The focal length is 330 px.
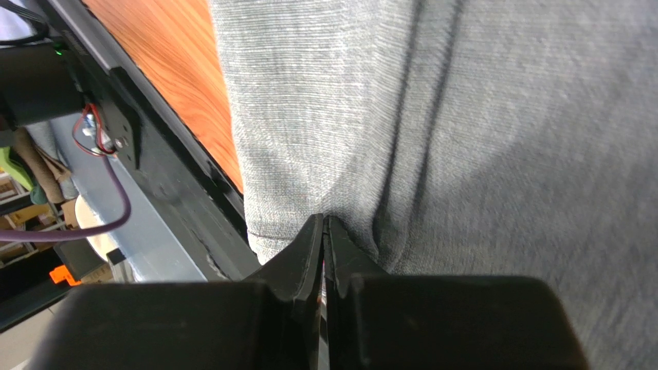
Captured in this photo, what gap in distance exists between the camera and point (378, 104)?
0.355 feet

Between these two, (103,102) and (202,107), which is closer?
(202,107)

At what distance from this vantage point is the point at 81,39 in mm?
279

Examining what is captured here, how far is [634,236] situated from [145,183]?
35.0 centimetres

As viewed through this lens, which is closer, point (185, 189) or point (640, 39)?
point (640, 39)

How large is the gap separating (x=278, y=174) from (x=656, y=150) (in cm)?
12.4

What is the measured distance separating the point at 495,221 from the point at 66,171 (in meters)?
0.819

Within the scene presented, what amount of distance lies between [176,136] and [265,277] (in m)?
0.206

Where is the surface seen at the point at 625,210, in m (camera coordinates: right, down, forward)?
(0.070, 0.006, 0.076)

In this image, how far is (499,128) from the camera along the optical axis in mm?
88

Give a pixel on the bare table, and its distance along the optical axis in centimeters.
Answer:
(178, 85), 20.3 centimeters

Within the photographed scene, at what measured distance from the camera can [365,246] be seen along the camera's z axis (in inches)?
5.31

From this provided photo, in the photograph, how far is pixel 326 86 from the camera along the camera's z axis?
0.400 feet

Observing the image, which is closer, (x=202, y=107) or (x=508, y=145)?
(x=508, y=145)

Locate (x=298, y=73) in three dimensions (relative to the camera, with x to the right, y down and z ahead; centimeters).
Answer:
(-1.0, -4.2, 12.8)

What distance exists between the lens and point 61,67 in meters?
0.279

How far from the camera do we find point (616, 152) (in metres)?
0.073

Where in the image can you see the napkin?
(463,139)

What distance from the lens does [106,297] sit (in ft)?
0.110
